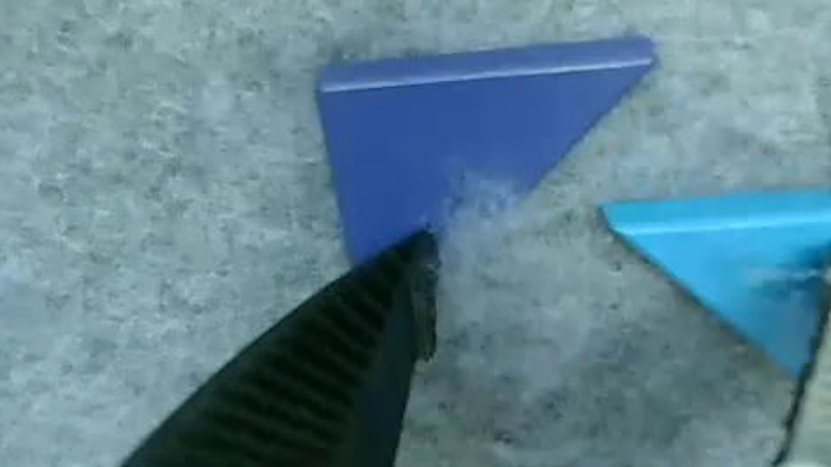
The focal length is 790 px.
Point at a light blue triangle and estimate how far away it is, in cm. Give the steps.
Position in the image: (740, 252)
Edge pixels: (694, 296), (779, 190)
Apparent span = √((779 - 694)² + (296 - 190)²) = 136 px
Physical span ≈ 2.0 cm
Distance = focal length × physical span / apparent span = 790 × 2.0 / 136 = 11.6 cm
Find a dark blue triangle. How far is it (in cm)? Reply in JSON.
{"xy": [448, 127], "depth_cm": 11.6}
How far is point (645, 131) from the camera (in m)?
0.120
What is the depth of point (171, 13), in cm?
11.6
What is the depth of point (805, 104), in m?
0.118
